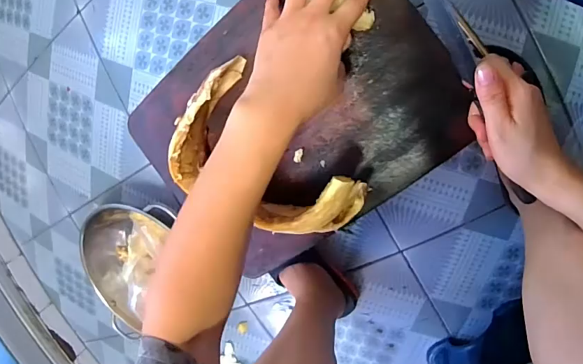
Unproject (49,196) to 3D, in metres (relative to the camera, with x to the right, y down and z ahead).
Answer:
(-0.546, 0.055, 0.868)

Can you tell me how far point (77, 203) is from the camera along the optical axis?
2.766 feet

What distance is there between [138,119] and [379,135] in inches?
11.30

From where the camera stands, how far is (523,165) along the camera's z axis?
11.90 inches

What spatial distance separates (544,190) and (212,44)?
0.359 metres

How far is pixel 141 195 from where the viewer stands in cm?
78.8

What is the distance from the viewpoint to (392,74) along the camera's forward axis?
397mm

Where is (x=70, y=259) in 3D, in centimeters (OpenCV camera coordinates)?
(-52.0, 20.2, 91.9)

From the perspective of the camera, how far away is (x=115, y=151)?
0.752 meters

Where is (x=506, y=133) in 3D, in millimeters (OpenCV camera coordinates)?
(164, -33, 299)

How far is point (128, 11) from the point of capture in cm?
64.0

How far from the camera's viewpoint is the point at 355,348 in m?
0.747

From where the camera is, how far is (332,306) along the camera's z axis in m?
0.633

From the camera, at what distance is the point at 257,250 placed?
521 millimetres
